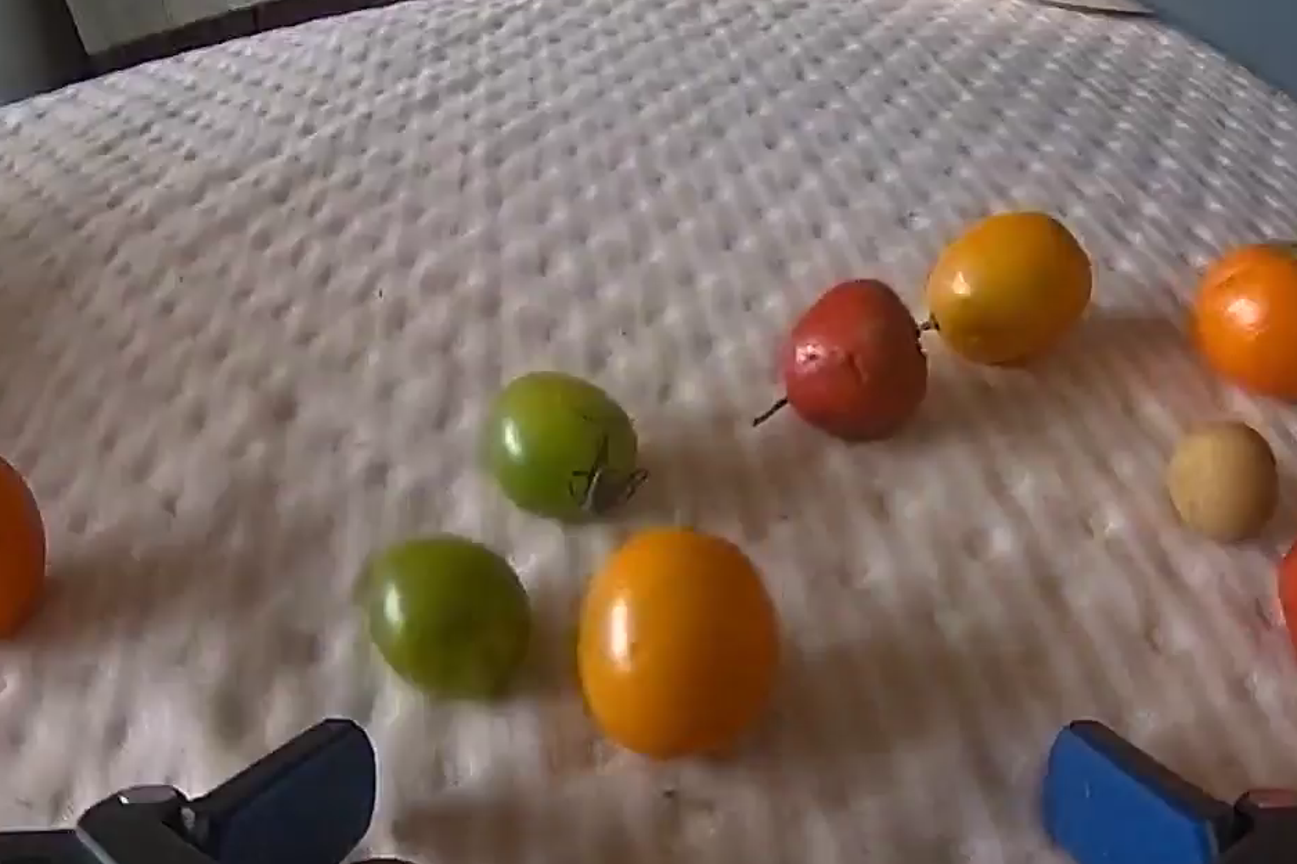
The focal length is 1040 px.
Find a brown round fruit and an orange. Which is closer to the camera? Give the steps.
Brown round fruit: at (1218, 470), depth ≈ 17.3 cm
Orange: at (681, 619), depth ≈ 14.0 cm
Comparison: 14.0 < 17.3
Closer: orange
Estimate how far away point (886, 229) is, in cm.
27.4
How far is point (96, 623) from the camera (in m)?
0.183
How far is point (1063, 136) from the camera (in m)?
0.318
